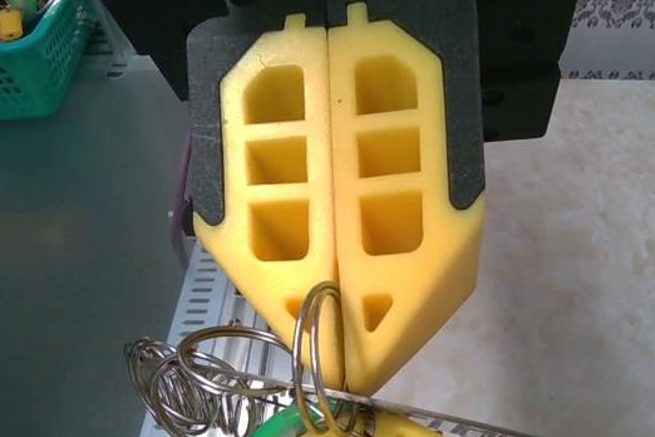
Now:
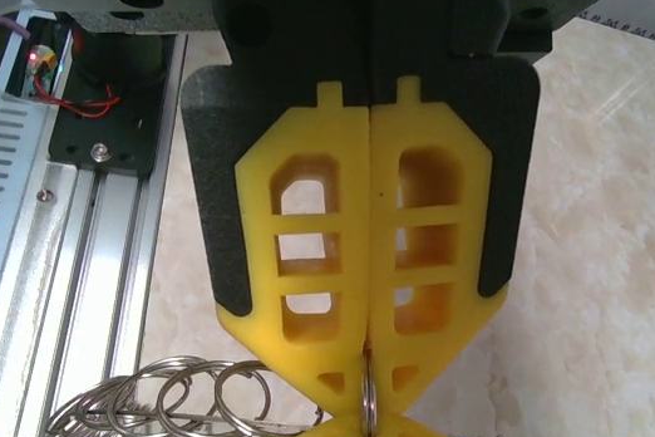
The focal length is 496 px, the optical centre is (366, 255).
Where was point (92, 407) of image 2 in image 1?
out of view
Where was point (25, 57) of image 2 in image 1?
hidden
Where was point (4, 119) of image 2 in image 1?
[203, 267]
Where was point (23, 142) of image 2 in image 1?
[216, 282]
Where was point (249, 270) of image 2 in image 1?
moved
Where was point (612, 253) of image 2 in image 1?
out of view
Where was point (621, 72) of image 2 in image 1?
out of view
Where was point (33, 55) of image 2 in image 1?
hidden
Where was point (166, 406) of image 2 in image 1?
out of view
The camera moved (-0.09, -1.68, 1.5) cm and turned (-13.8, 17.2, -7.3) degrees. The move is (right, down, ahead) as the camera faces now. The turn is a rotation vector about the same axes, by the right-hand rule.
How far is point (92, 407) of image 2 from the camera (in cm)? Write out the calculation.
Match in image 1: out of view, so can't triangulate
Depth ≈ 30.4 cm
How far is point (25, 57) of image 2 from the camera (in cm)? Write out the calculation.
Match in image 1: hidden, so can't triangulate
Depth ≈ 38.3 cm
